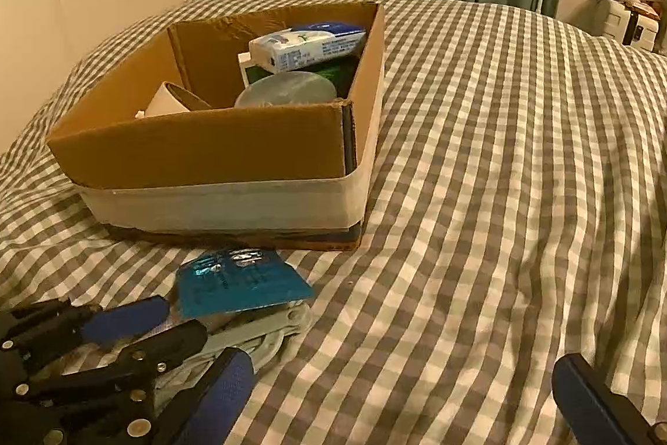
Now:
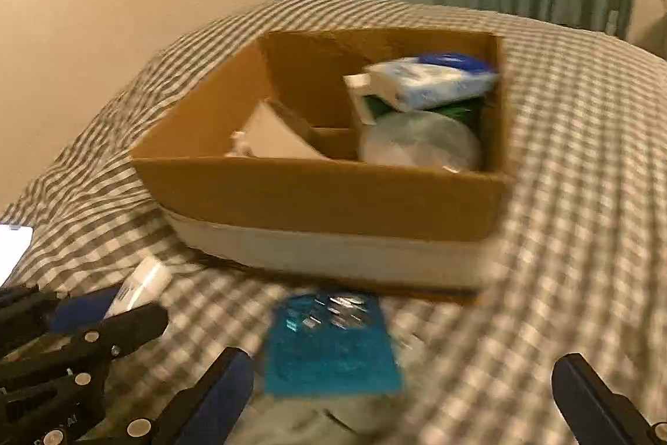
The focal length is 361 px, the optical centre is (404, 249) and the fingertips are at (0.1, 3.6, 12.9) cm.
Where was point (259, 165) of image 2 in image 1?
[143, 124]
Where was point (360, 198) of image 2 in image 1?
[224, 144]
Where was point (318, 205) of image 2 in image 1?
[193, 156]
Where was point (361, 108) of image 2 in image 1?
[246, 79]
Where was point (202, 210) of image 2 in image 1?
[104, 180]
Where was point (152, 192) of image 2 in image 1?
[65, 170]
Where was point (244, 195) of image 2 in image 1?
[134, 157]
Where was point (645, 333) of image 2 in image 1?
[537, 266]
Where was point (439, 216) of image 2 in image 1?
[293, 154]
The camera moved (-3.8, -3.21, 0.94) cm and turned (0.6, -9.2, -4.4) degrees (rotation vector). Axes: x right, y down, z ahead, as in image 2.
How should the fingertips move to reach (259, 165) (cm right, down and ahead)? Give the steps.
Same point in image 1: (143, 124)
Lens distortion: too large to triangulate
Depth by eye ≈ 14.6 cm
Right of the camera ≈ -6.3 cm
Down from the camera ≈ -3.6 cm
Offset = (right, down, depth) − fingertips = (-6.3, -3.6, 14.6) − (0.1, 3.6, 12.9) = (-6.4, -7.2, 1.7) cm
Would the fingertips close on that exact spot? no
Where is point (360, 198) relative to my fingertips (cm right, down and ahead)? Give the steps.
Same point in image 1: (224, 144)
Lens distortion: too large to triangulate
Depth by eye ≈ 15.3 cm
Right of the camera = (x − centre x) × depth ÷ focal length = (360 − 404) × 15.3 ÷ 361 = -1.9 cm
Down from the camera = (y − centre y) × depth ÷ focal length = (198 − 249) × 15.3 ÷ 361 = -2.2 cm
Offset = (right, down, depth) − fingertips = (-1.9, -2.2, 15.3) − (0.1, 3.6, 12.9) = (-2.0, -5.8, 2.4) cm
Would the fingertips close on that exact spot? no
